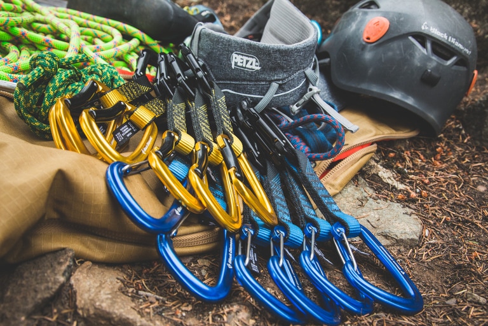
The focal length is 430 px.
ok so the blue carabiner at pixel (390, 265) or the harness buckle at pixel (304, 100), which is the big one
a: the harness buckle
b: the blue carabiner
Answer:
b: the blue carabiner
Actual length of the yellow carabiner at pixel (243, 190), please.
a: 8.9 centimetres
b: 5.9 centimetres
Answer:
a: 8.9 centimetres
